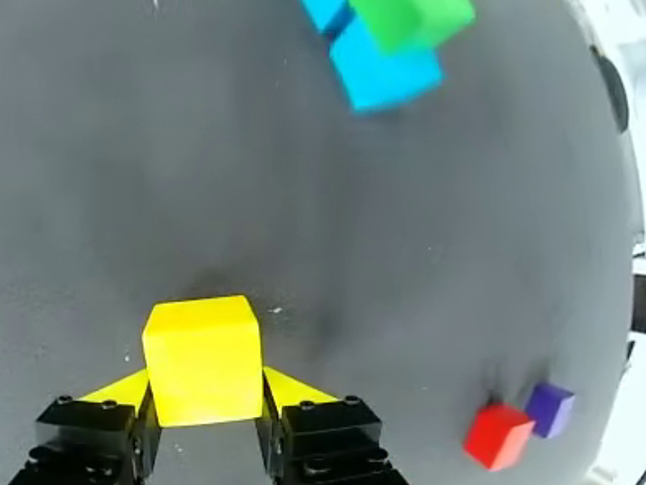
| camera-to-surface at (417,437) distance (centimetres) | 17 |
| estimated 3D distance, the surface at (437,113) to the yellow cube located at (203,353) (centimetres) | 15 |
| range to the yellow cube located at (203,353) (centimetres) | 8 |
